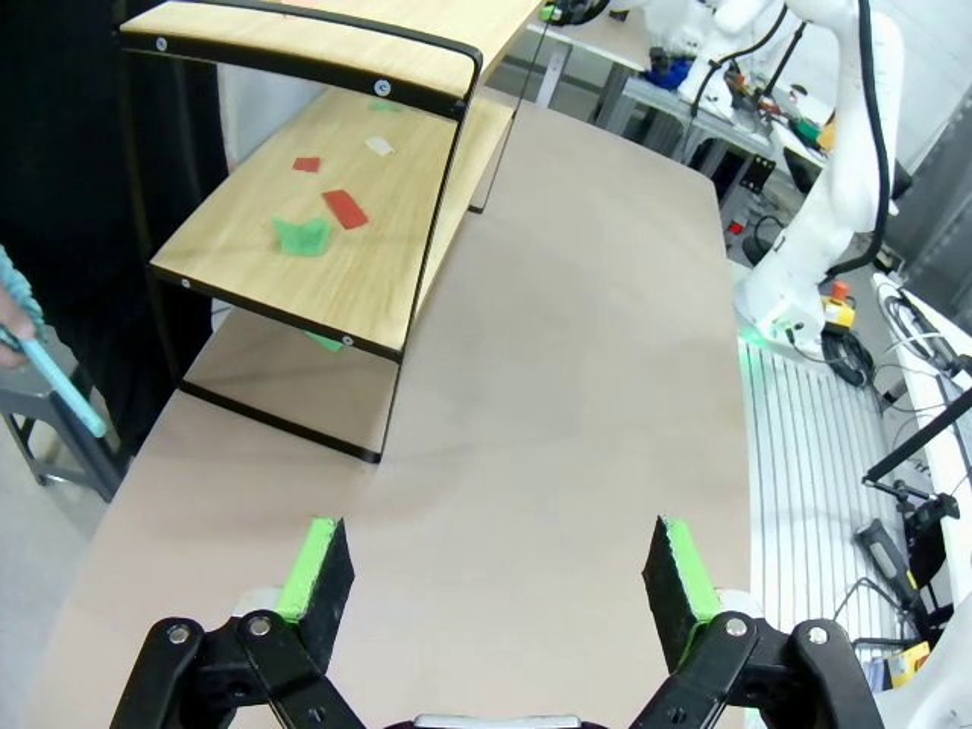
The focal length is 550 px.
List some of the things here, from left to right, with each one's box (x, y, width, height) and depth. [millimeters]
1. gray stool: [0, 331, 126, 170]; 847 mm
2. wooden shelf: [122, 0, 417, 96]; 283 mm
3. wooden shelf: [152, 88, 360, 263]; 476 mm
4. green paper piece: [273, 217, 58, 40]; 386 mm
5. red paper piece: [322, 190, 47, 39]; 422 mm
6. white paper piece: [366, 137, 27, 19]; 487 mm
7. black curtain: [887, 94, 85, 236]; 2645 mm

